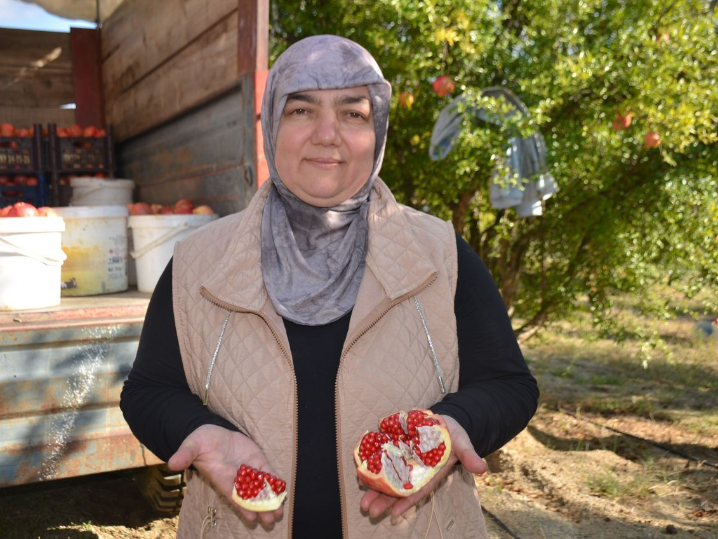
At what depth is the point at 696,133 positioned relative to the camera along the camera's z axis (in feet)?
16.7

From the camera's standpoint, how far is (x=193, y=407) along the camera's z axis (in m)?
1.68

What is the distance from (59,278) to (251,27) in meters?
1.48

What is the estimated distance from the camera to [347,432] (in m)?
1.67

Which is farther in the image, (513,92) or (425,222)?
(513,92)

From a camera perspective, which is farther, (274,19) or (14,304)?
(274,19)

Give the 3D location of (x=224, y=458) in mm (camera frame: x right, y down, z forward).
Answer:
(-299, 419, 1563)

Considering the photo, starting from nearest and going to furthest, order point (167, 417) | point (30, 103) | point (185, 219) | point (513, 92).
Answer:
point (167, 417), point (185, 219), point (513, 92), point (30, 103)

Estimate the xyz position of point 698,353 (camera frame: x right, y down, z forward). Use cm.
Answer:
(393, 98, 822)

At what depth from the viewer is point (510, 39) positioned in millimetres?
5235

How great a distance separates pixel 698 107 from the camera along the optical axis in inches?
193

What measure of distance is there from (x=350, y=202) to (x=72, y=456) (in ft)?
5.49

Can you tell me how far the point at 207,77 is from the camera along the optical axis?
3.87m

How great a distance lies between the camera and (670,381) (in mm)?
7288

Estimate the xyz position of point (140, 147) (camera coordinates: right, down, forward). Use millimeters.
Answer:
(-1651, -924, 5315)

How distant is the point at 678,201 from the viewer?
5.31m

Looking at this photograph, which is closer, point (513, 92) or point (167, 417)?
point (167, 417)

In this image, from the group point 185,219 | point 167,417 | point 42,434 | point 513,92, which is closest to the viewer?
point 167,417

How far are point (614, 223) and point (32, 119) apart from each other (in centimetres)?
505

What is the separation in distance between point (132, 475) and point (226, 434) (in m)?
3.12

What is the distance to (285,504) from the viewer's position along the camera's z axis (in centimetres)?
164

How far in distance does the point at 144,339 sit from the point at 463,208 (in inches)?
177

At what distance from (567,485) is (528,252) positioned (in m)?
2.52
